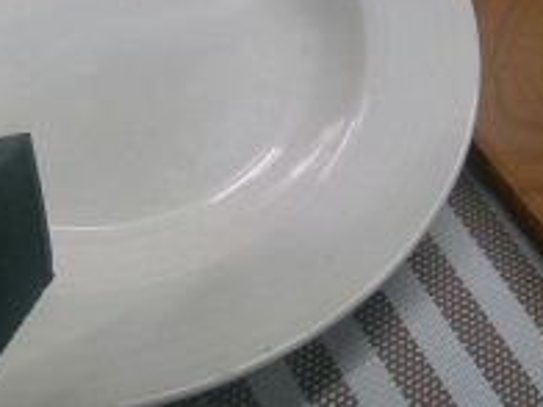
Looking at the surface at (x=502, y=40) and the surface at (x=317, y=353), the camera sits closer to the surface at (x=317, y=353).
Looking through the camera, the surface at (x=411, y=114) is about 159 mm away.
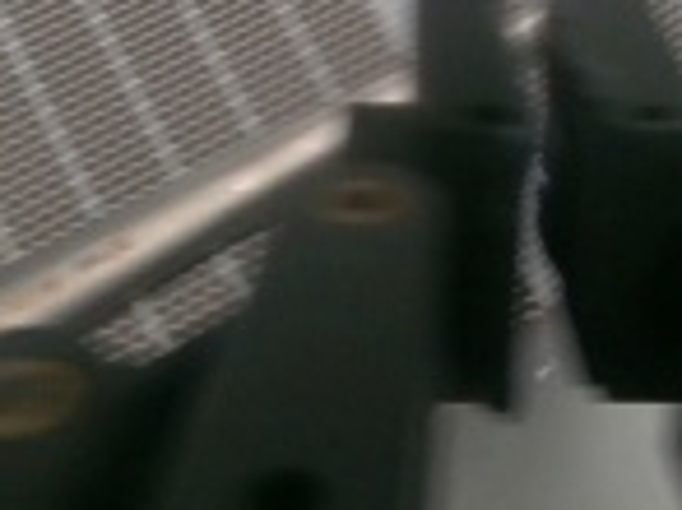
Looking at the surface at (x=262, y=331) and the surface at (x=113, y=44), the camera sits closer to the surface at (x=262, y=331).
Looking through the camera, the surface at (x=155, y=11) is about 151 mm away.
